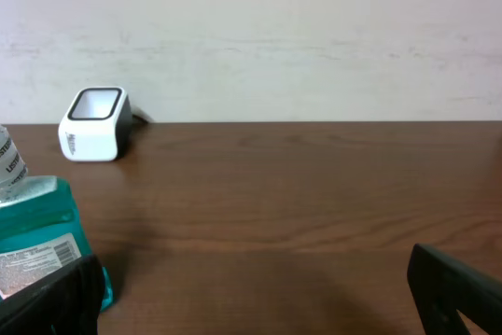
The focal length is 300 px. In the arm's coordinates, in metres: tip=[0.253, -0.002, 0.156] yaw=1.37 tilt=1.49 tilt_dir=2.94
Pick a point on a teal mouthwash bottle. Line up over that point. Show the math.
Teal mouthwash bottle: at (18, 231)
Spot straight below the gripper: below the image
Error right in the image ≈ -0.143 m
Error up in the image ≈ 0.076 m
Image right, in the arm's axes = (cos(yaw), sin(yaw)) = (cos(1.37), sin(1.37)) = (0.199, 0.980)
Image up, in the arm's axes = (-sin(yaw), cos(yaw)) = (-0.980, 0.199)
Move = error right × image right + error up × image up = -0.143 × (0.199, 0.980) + 0.076 × (-0.980, 0.199) = (-0.103, -0.125) m
Goal = tip + move = (0.253, -0.002) + (-0.103, -0.125) = (0.150, -0.127) m
Distance to move = √((-0.103)² + (-0.125)²) = 0.162 m
Lined up before moving (within 0.02 m)? 0.162 ≥ 0.02, so no
